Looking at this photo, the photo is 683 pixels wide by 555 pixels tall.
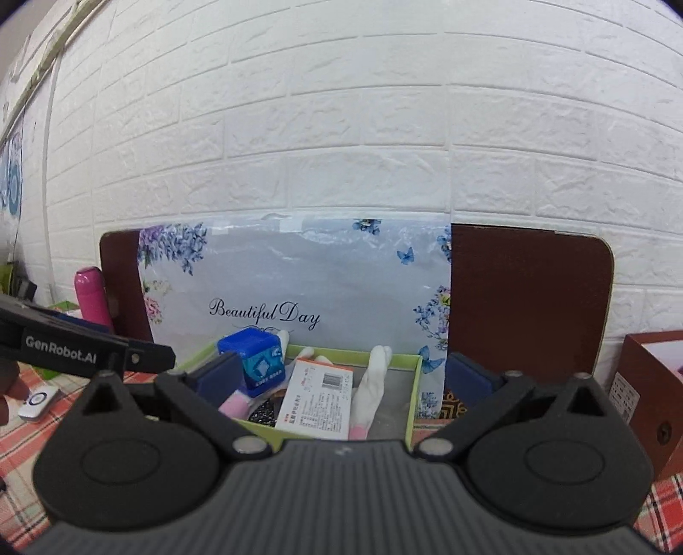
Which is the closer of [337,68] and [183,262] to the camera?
[337,68]

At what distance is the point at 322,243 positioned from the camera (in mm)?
369

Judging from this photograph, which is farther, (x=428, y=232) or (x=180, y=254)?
(x=180, y=254)

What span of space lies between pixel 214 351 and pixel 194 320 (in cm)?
7.5

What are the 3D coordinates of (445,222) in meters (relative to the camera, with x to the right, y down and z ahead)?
(0.115, -0.060, 0.336)

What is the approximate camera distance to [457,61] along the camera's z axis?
0.976 feet

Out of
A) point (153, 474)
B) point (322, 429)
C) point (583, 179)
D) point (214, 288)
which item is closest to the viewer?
point (153, 474)

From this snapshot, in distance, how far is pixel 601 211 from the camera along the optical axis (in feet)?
0.937

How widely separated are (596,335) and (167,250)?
24.13 inches

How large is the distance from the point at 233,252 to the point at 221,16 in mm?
395

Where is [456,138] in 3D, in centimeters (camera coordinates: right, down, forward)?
(13.2, -15.7, 32.3)

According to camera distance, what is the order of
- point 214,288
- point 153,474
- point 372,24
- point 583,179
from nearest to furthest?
point 153,474 < point 583,179 < point 372,24 < point 214,288

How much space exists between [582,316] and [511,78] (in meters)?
0.297

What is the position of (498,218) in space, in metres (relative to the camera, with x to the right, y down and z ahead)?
(0.180, -0.066, 0.330)

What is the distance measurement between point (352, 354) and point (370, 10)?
0.448 meters

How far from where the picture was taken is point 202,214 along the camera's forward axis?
1.438 ft

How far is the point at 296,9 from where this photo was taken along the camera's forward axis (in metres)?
0.328

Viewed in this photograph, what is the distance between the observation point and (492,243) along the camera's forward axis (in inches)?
12.49

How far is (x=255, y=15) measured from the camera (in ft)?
1.130

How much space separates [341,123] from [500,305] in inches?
11.15

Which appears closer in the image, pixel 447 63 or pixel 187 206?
pixel 447 63

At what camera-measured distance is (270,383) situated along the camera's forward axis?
0.327 metres

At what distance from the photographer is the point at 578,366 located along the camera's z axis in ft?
1.007
